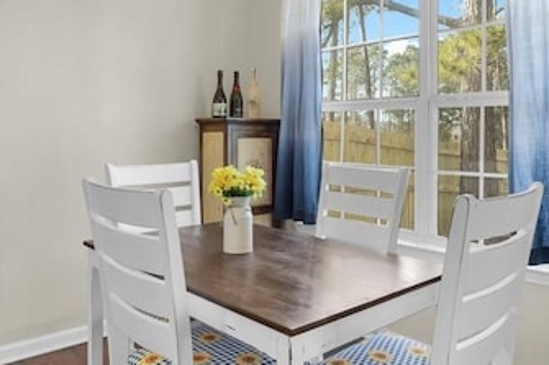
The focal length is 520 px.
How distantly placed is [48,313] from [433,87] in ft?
8.08

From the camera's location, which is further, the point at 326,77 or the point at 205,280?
the point at 326,77

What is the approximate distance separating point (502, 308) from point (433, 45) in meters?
1.74

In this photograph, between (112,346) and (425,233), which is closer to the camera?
(112,346)

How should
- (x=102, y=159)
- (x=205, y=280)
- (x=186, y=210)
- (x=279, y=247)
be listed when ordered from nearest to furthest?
(x=205, y=280) < (x=279, y=247) < (x=186, y=210) < (x=102, y=159)

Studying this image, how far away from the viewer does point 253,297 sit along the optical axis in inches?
56.7

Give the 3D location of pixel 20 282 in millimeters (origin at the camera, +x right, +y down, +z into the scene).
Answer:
(-1375, 535, 2853)

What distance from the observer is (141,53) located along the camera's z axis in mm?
3230

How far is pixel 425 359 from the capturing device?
65.1 inches

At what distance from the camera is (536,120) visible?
7.20 feet

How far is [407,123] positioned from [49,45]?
2046 millimetres

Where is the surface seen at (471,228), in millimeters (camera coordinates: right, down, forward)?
(441, 101, 1169)

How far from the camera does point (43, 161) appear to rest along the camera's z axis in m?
2.88

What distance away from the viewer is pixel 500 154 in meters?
2.51

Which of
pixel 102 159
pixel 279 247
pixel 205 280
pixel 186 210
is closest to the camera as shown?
pixel 205 280

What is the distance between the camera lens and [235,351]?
5.62 feet

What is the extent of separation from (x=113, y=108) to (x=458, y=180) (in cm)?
203

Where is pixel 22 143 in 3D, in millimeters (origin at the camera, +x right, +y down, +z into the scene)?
(-1363, -218, 2799)

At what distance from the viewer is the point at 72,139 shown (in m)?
2.98

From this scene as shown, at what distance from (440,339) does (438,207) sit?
1663mm

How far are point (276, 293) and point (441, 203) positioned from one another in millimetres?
1600

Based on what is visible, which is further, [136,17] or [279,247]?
[136,17]

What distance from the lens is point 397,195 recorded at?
2.08m
